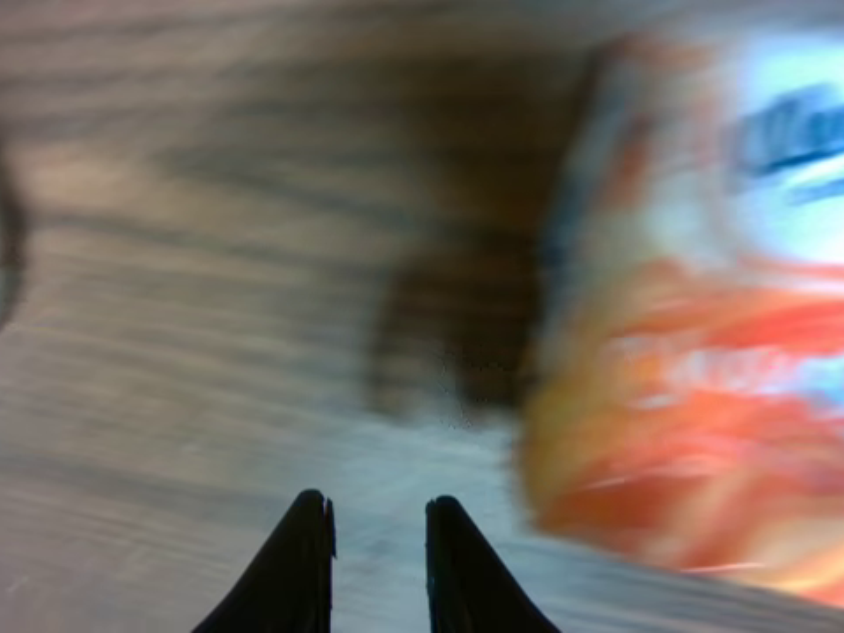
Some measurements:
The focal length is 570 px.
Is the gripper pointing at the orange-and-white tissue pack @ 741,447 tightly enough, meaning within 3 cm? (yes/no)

no

